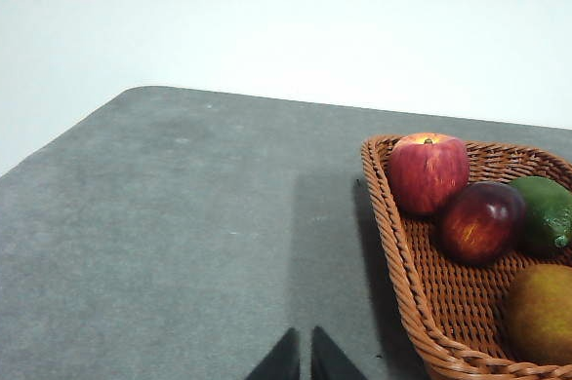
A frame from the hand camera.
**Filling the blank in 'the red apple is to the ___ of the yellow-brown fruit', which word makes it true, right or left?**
Left

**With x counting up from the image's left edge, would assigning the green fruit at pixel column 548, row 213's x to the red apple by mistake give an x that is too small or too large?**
Too large

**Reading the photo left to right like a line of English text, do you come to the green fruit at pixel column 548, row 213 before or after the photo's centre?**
After

